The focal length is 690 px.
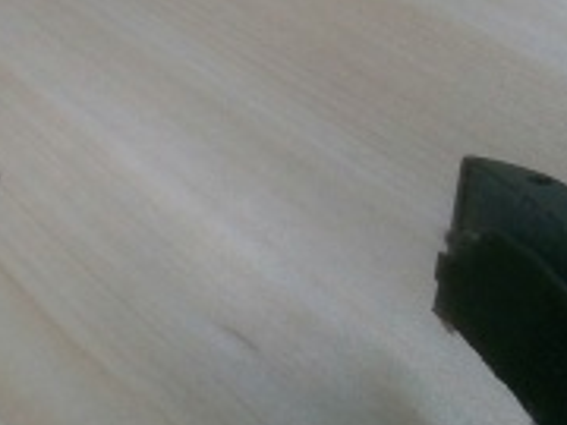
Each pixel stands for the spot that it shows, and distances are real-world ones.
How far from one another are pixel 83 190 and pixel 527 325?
9.9cm

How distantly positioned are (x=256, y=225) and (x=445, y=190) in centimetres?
4.2

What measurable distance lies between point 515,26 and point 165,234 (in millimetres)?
102

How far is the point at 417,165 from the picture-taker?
0.161 metres

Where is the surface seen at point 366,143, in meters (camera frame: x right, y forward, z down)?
(0.018, 0.163, -0.016)

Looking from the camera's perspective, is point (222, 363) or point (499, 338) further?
point (222, 363)

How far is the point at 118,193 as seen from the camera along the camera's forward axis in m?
0.153

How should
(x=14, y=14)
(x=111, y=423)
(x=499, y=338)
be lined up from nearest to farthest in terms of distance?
(x=499, y=338), (x=111, y=423), (x=14, y=14)

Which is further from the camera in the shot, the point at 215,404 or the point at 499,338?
the point at 215,404

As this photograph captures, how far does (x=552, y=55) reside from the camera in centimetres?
17.6

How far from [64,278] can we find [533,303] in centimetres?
9.3

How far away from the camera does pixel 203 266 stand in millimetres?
147

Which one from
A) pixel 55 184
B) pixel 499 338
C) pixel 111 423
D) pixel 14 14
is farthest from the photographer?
pixel 14 14

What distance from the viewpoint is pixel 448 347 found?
0.465ft

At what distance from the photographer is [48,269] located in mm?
144

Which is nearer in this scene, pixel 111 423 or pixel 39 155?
pixel 111 423

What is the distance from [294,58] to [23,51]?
7.2 cm

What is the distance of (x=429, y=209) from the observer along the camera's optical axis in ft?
0.511

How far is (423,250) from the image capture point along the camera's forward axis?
0.497 feet

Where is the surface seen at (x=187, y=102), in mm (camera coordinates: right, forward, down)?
(-24, 166, -27)

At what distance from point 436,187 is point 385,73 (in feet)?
0.106

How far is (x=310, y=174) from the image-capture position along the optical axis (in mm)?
158

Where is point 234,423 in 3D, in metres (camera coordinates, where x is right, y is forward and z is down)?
(-0.010, 0.133, 0.039)
